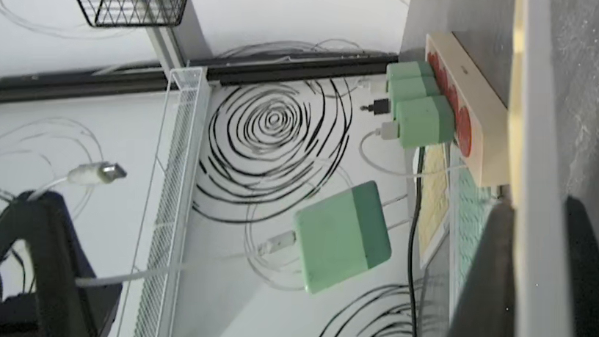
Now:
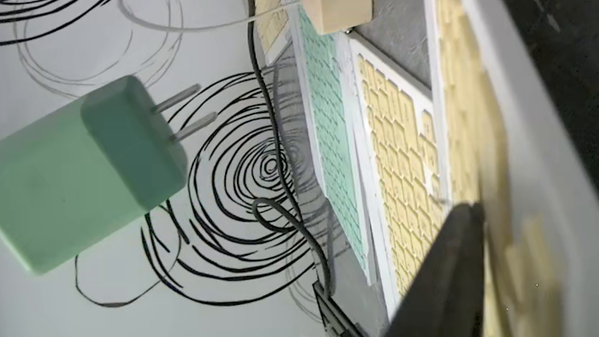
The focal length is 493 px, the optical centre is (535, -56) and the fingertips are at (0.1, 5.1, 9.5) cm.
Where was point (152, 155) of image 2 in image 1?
[378, 225]
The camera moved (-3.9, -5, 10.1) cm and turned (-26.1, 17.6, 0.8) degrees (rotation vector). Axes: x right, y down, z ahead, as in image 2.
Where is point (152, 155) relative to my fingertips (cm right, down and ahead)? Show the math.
Match in image 1: (378, 225)
Lens distortion: small, but non-square pixels can throw off triangulation
Estimated depth ≈ 22.0 cm
Right of the camera ≈ -17.1 cm
Down from the camera ≈ 8.8 cm
Offset = (right, down, depth) - fingertips = (-17.1, 8.8, 22.0) - (0.1, 5.1, 9.5) = (-17.2, 3.7, 12.5) cm
Between the fingers? no
